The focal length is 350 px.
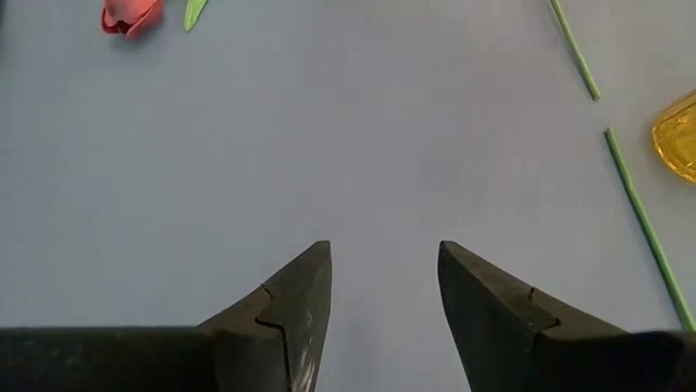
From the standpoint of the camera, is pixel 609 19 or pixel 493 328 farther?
pixel 609 19

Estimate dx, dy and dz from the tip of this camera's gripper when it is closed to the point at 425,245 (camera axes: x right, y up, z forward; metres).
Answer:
(0.034, -0.011, 0.108)

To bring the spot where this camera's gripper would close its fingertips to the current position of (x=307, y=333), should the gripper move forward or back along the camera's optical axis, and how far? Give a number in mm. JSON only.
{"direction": "back", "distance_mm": 34}

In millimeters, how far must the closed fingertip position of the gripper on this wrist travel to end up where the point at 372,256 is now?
107

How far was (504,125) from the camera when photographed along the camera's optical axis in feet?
0.811

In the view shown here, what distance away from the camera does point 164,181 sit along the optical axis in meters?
0.232

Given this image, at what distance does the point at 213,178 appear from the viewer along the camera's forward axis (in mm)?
233

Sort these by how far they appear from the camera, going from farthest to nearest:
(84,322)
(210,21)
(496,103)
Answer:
(210,21) → (496,103) → (84,322)

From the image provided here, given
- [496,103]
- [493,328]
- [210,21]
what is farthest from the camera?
[210,21]

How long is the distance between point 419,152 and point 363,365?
0.137 m

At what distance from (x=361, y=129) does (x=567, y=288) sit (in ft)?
0.536

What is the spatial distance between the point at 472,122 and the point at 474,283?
19.3cm

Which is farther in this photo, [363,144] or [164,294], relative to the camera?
[363,144]

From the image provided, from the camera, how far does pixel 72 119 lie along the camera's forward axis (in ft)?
0.814

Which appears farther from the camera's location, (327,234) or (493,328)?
(327,234)

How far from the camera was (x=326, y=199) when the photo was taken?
22.8 cm

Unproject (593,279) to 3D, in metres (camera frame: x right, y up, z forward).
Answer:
(0.145, -0.049, 0.210)

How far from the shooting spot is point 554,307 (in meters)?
0.065

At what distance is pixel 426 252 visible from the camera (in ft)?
0.707

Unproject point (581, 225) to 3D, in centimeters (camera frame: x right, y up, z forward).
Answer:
(14.5, -1.8, 22.2)

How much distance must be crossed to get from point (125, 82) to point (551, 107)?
31.5 centimetres

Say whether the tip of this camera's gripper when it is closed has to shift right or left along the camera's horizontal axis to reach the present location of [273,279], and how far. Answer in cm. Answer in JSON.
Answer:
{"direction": "left", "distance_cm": 2.8}

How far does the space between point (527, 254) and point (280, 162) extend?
0.169 metres

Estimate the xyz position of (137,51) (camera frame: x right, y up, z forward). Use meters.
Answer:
(-0.167, 0.113, 0.270)

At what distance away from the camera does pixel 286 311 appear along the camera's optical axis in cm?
6.3

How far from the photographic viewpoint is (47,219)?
0.222 m

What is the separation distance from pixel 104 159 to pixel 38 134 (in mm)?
55
